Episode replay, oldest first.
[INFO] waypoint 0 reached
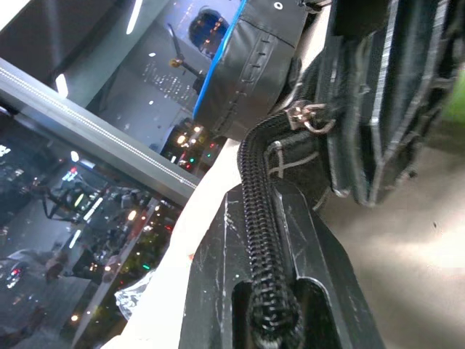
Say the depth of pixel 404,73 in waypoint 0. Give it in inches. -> approximately 2.9 inches
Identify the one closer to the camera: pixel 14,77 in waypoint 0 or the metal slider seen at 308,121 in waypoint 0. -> the metal slider seen at 308,121 in waypoint 0
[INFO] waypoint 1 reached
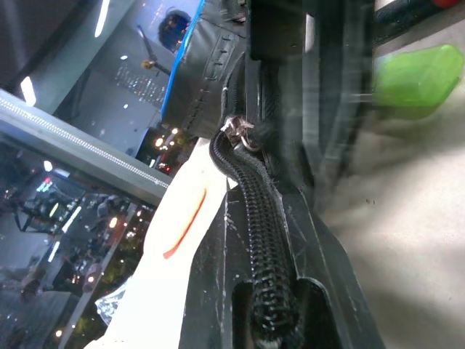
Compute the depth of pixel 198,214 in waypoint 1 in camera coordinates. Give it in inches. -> approximately 14.8 inches
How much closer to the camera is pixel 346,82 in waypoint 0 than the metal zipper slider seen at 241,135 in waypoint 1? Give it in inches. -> 1.0 inches
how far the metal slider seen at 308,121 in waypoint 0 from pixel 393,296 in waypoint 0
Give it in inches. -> approximately 3.1 inches
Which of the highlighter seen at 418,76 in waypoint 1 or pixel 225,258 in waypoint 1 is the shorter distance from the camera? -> pixel 225,258 in waypoint 1
